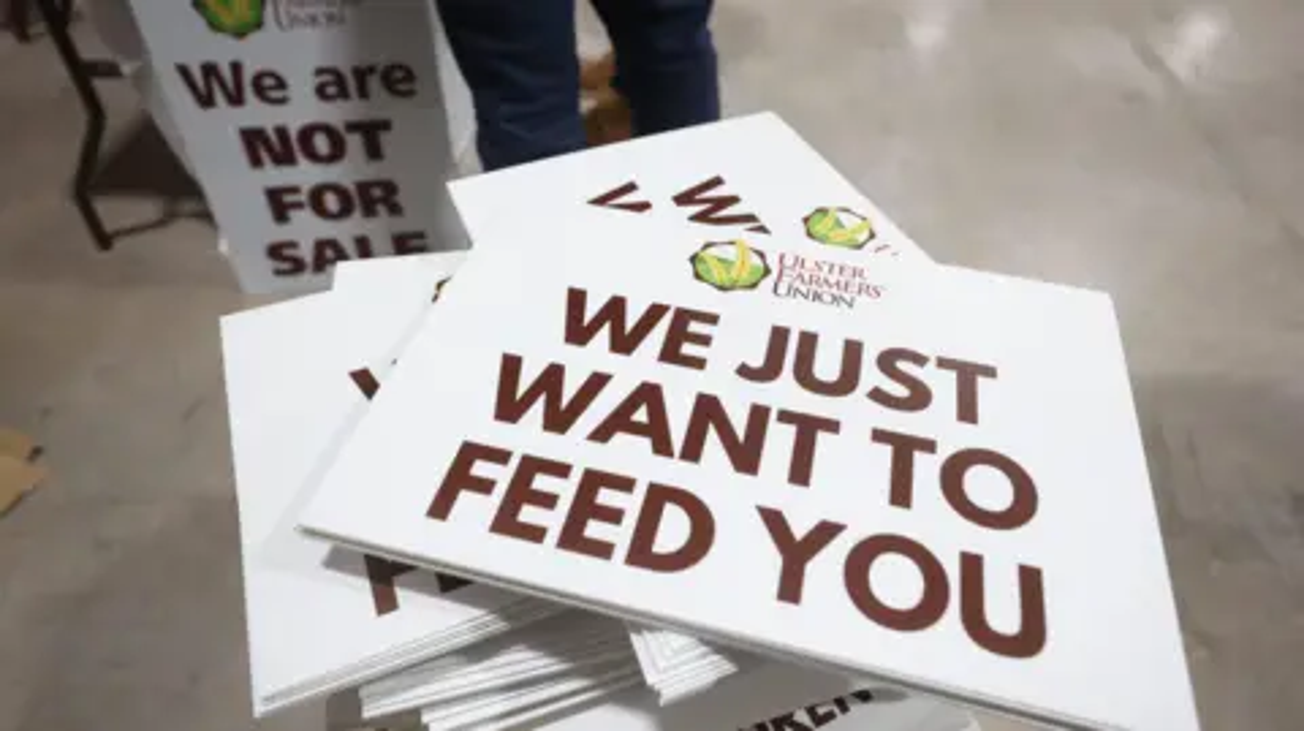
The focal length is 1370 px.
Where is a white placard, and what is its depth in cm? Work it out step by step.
Location: (816, 460)
Endpoints: (392, 387), (1158, 550)
Span in the image = √((1158 − 392)² + (550 − 387)²) = 783 px
Actual span ≈ 57.0 cm
Depth = focal length × actual span / span in the image = 1370 × 57.0 / 783 = 99.7 cm
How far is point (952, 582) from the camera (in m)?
0.944
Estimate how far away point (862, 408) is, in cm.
103.6
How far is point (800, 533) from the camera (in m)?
0.967
